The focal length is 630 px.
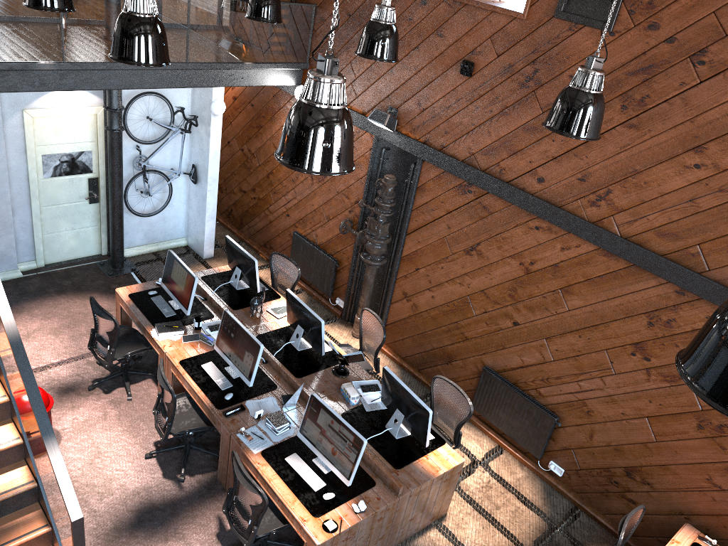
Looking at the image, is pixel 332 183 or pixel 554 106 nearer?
pixel 554 106

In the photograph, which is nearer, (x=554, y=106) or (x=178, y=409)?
(x=554, y=106)

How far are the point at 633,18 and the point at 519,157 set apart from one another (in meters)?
1.61

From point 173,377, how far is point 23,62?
3.47m

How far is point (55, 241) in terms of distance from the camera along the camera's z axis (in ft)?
29.1

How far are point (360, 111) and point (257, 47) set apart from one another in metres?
1.50

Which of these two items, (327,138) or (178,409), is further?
(178,409)

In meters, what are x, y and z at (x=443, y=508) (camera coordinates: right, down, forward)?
(0.78, 2.32, 6.20)

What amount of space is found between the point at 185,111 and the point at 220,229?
2.35m

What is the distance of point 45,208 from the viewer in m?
8.57

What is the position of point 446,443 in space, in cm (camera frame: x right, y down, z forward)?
(80, 166, 614)

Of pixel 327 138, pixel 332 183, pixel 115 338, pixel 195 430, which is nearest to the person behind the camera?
pixel 327 138

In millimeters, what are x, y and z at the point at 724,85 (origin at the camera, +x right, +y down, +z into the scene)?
(2795, -1454, 4894)

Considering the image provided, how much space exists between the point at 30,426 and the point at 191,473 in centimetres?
198

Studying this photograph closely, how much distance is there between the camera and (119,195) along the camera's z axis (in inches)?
339

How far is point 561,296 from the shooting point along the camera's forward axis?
6362 mm

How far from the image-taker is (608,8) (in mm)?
5388

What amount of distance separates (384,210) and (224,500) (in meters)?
3.79

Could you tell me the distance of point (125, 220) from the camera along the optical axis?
30.4ft

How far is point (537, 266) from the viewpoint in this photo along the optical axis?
650 cm

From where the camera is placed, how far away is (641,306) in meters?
5.77

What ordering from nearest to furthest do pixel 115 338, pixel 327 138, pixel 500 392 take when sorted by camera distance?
pixel 327 138, pixel 115 338, pixel 500 392

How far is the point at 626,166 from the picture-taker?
5589 millimetres
